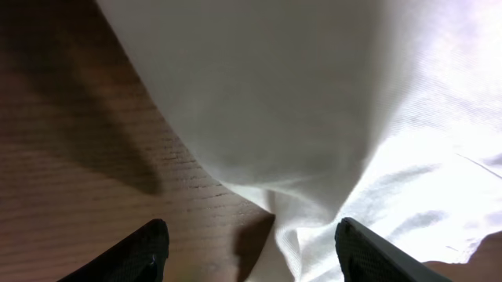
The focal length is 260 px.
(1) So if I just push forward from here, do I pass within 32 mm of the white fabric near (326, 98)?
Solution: no
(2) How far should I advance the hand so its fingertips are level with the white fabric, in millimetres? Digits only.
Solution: 13
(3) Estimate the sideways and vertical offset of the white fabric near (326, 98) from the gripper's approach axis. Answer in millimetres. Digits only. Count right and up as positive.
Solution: [26, 47]
